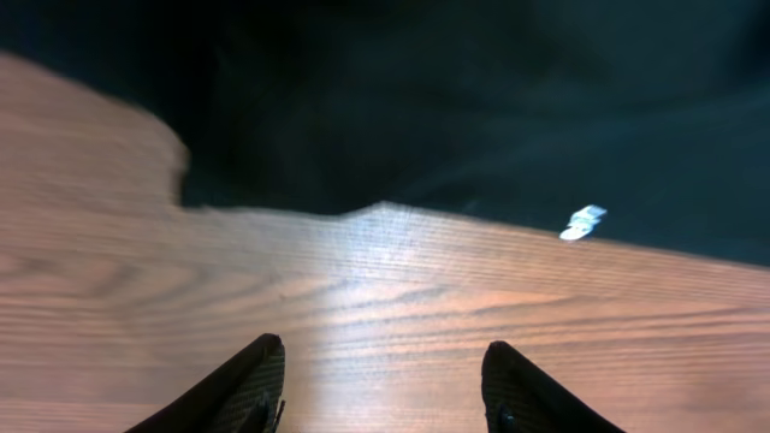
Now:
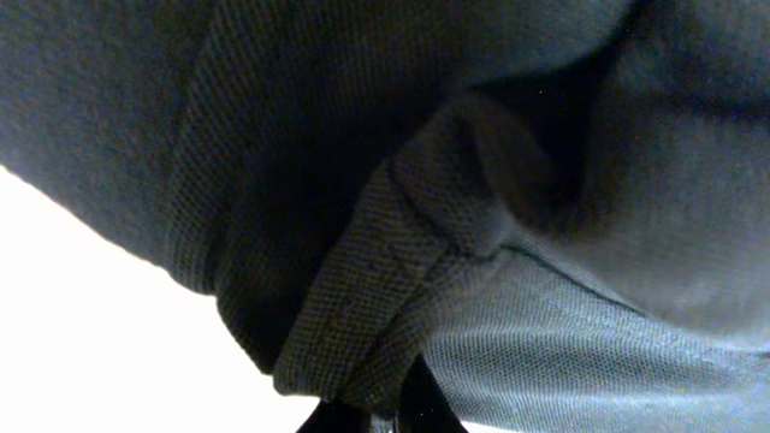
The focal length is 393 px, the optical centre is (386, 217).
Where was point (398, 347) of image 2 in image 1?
moved
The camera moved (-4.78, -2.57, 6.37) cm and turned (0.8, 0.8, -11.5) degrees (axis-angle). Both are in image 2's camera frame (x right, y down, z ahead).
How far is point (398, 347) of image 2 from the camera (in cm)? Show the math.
In image 1: it moved, so can't triangulate
Estimated depth ≈ 7.1 cm
